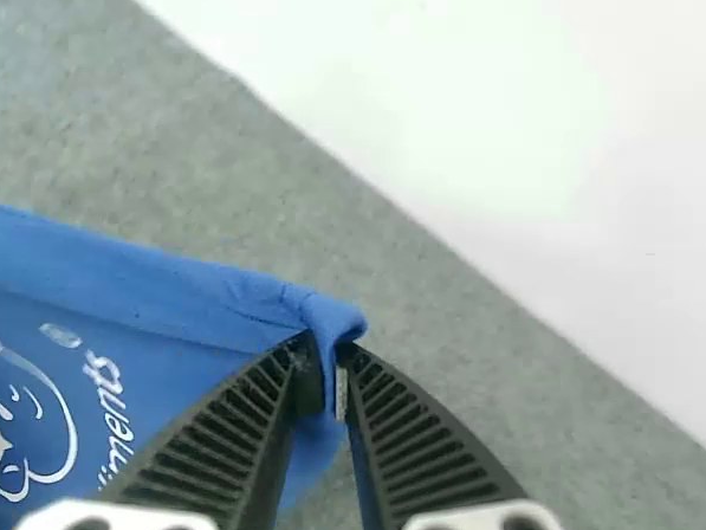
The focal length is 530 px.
How far away does the grey table @ (117, 142) sit from the point where this was shot? (Unit: centimetres) Roughly is fine. 47
Need the farther of pixel (614, 94) and pixel (357, 304) from the camera. pixel (357, 304)
What distance separates pixel (630, 182) from the camera? (Unit: centimetres) Roughly is fine. 42
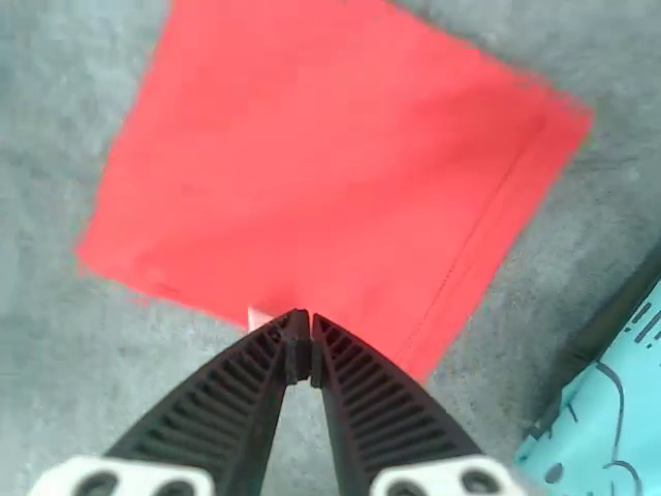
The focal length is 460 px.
How far away does pixel (85, 243) sit from the point where this was shot? (Unit: centimetres) Roughly is fine. 23
Need the farther of the red cloth @ (413, 207) and pixel (306, 463) from the camera. pixel (306, 463)
What distance separates pixel (97, 140) from the camera? (Unit: centimetres) Roughly is fine. 22
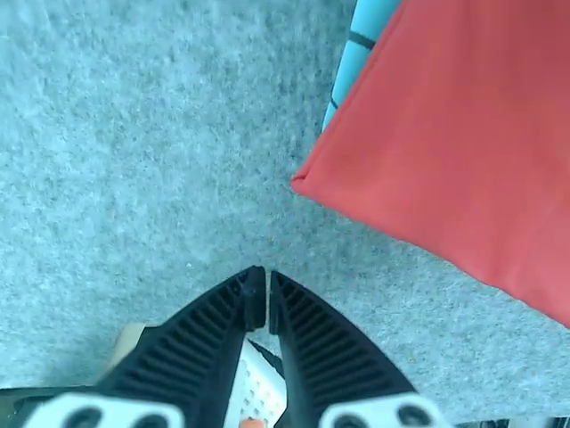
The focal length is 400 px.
How far away does the teal shirt @ (361, 35) sit from the point where this was shot? (Unit: centimetres) Roughly is fine. 14
Need the farther of pixel (4, 327) and pixel (436, 37) from the camera. pixel (4, 327)
What distance separates pixel (63, 332) from the camera? (Unit: centimetres) Roughly is fine. 26
